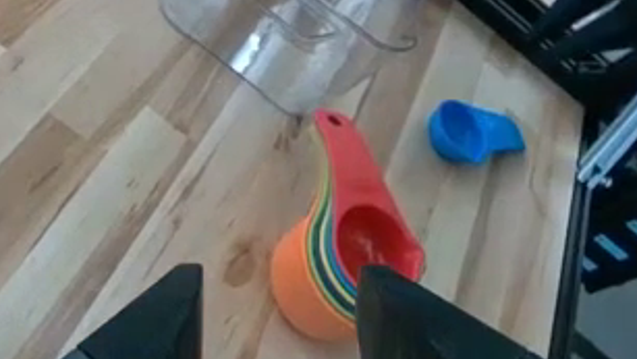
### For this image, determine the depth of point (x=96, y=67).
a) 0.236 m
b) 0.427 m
b

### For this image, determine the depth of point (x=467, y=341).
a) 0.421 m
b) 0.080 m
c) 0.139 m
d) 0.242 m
b

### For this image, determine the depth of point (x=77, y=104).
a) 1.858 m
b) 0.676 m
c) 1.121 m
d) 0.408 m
d

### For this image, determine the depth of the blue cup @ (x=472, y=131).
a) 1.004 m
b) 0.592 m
b

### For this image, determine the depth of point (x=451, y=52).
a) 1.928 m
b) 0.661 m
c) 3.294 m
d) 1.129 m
b

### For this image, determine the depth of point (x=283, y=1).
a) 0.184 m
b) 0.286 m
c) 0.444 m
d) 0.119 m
c

